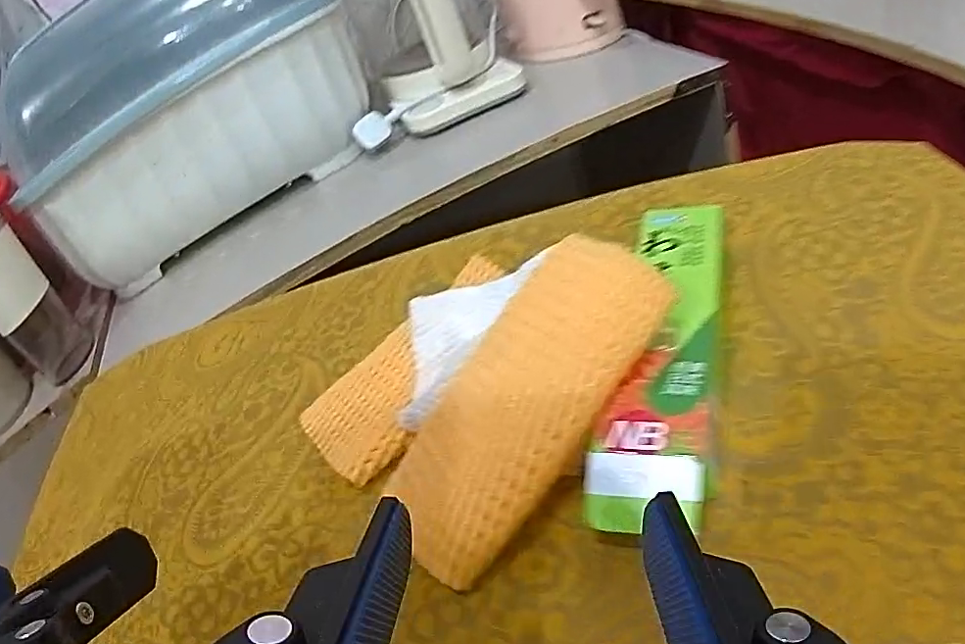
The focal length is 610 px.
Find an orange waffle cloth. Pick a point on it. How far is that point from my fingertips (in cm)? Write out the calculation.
Where the fingertips would meet: at (531, 530), depth ≈ 12.9 cm
Orange waffle cloth: at (508, 422), depth ≈ 21.8 cm
Forward = object depth − fingertip depth = 21.8 − 12.9 = 8.9 cm
Right of the fingertips ≈ -0.7 cm
Down from the fingertips ≈ -1.5 cm
Distance = √(forward² + right² + down²) = √(8.9² + (-0.7)² + (-1.5)²) = 9.1 cm
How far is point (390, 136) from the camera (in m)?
0.585
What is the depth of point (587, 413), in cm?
21.2
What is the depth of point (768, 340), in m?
0.253
